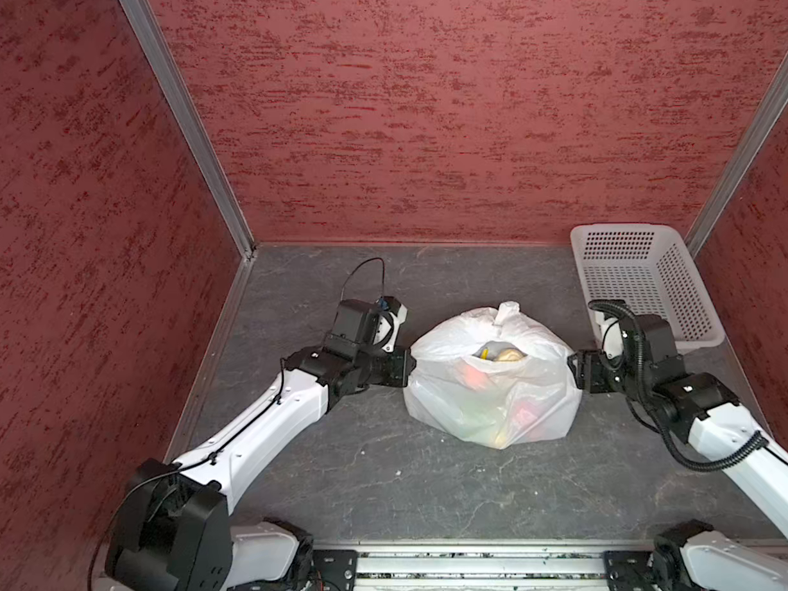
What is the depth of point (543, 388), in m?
0.88
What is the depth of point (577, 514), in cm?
82.0
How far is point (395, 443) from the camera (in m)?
0.90
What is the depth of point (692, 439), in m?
0.56
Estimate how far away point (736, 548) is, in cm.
59.2
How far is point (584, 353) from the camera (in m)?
0.75
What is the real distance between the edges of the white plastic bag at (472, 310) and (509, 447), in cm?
26.5
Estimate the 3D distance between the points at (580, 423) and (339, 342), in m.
0.53
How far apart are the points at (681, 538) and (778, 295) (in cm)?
57.2
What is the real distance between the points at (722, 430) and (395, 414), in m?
0.59
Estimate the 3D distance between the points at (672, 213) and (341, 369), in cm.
97.8
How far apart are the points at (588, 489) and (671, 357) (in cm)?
36.0
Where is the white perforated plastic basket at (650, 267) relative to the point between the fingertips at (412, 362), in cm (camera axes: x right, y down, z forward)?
58.2, -19.1, 32.8
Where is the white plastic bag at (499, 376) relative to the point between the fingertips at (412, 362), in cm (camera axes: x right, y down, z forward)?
16.9, 4.0, 7.5
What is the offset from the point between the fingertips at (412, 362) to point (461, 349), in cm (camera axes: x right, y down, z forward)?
9.0, -2.4, 1.0
